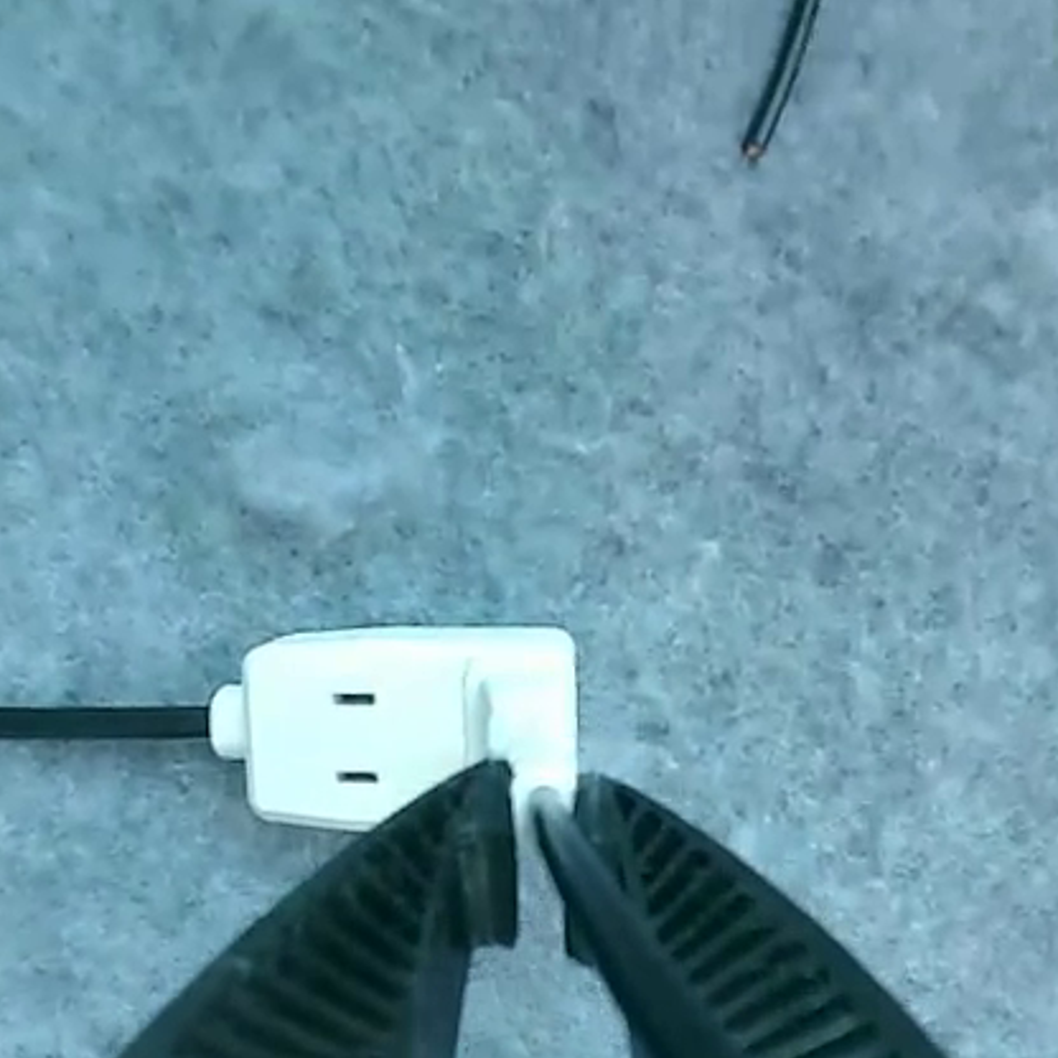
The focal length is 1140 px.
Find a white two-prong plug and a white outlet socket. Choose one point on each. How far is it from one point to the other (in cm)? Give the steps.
White two-prong plug: pixel (525, 687), depth ≈ 16.8 cm
White outlet socket: pixel (359, 723), depth ≈ 17.1 cm
Offset across the image ≈ 2.5 cm
Depth offset = 17.1 − 16.8 = 0.3 cm
Total distance = √(offset across the image² + depth offset²) = √(2.5² + 0.3²) = 2.5 cm
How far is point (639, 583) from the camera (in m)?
0.19
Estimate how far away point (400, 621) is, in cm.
18.8
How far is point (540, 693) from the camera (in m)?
0.17
